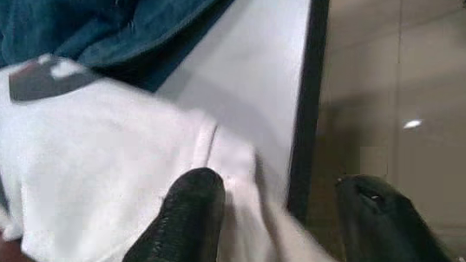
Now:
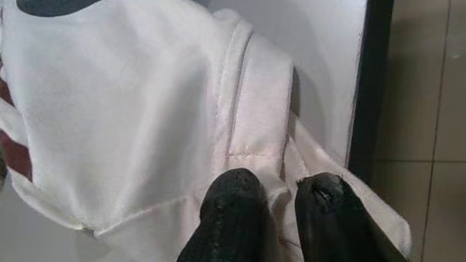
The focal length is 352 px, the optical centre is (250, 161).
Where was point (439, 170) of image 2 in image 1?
hidden
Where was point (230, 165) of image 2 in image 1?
hidden
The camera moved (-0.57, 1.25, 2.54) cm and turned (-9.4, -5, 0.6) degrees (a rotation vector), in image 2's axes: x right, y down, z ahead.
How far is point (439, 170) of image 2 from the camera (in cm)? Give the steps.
Same point in image 1: hidden, so can't triangulate
Depth by eye ~ 82.1 cm
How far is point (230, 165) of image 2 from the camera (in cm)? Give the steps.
Same point in image 1: hidden, so can't triangulate
Depth by eye ~ 11.8 cm
